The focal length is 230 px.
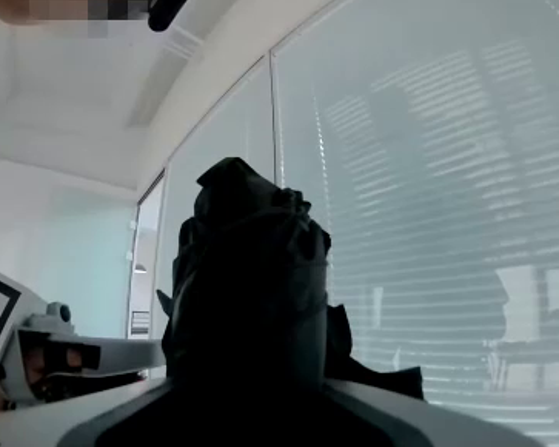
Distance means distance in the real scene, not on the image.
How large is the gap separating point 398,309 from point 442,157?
326mm

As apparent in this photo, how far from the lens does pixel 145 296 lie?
2.035m

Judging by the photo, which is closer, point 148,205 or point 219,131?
point 219,131

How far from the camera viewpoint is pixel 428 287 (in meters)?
0.402

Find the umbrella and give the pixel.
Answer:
(253, 290)

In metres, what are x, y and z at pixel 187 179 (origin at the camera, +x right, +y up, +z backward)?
(-0.542, 0.273, -1.330)

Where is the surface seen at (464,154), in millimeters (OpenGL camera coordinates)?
(370, 150, -410)

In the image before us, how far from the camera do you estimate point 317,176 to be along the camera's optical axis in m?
0.667

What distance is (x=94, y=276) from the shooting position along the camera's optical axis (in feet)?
5.776

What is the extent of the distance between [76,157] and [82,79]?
2.777 feet

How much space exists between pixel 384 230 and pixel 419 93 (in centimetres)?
34.8

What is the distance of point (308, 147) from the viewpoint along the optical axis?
71.9 centimetres

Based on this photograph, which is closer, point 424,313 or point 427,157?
point 424,313

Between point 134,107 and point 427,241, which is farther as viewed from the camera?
point 134,107

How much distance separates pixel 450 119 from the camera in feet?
1.447

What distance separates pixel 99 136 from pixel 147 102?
0.668 metres

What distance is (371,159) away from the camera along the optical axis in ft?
1.838

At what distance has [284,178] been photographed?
0.765 metres
